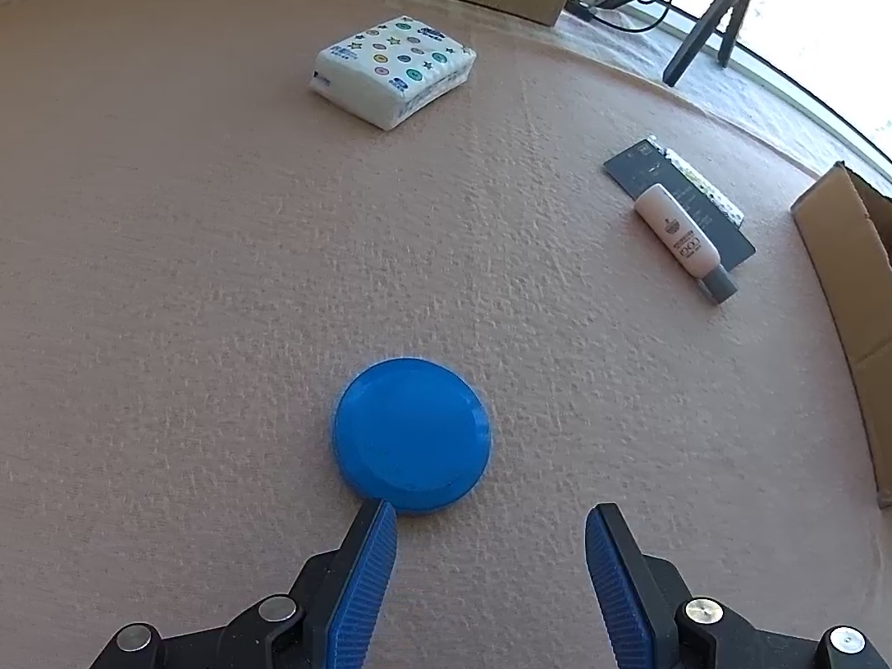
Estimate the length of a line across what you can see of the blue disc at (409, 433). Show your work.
Physical size ≈ 4.9 cm
Edges: (338, 404), (486, 466)
Size in the image = sqrt((486 - 338)^2 + (466 - 404)^2) = 160 px
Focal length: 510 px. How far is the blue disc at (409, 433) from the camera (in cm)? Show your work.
Depth = focal length * physical size / size in the image = 510 * 4.9 / 160 = 15.6 cm
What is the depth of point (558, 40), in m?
0.337
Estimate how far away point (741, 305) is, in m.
0.263
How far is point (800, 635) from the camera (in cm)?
18.6
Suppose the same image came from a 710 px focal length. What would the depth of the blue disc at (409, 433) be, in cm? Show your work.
Depth = focal length * physical size / size in the image = 710 * 4.9 / 160 = 21.7 cm
